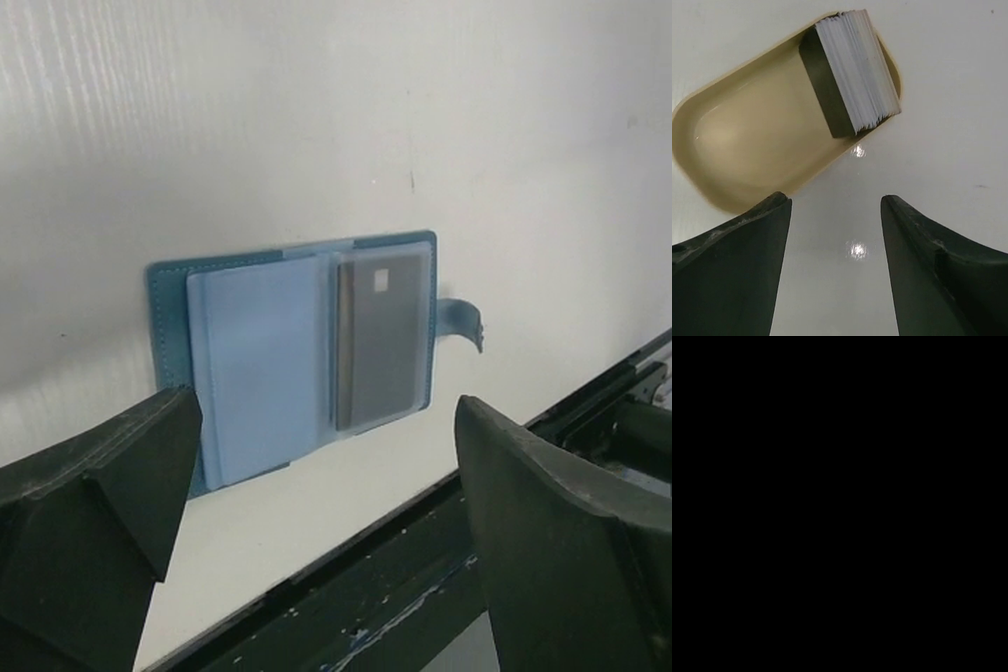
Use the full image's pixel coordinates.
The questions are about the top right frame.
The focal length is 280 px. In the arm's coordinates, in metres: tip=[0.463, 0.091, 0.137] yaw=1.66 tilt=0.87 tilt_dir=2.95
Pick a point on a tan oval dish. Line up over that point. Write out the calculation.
Tan oval dish: pixel (748, 142)
Where the gripper would land: (796, 176)
Error right in the picture ≈ -0.041 m
Error up in the picture ≈ 0.031 m
Picture right, in the arm's axes = (cos(yaw), sin(yaw)) = (cos(1.66), sin(1.66)) = (-0.089, 0.996)
Picture up, in the arm's axes = (-sin(yaw), cos(yaw)) = (-0.996, -0.089)
Move = error right × picture right + error up × picture up = -0.041 × (-0.089, 0.996) + 0.031 × (-0.996, -0.089) = (-0.027, -0.044) m
New position = tip + move = (0.463, 0.091) + (-0.027, -0.044) = (0.436, 0.047) m
Length of the move = √((-0.027)² + (-0.044)²) = 0.052 m
Lined up to begin with (within 0.02 m)? 0.052 ≥ 0.02, so no
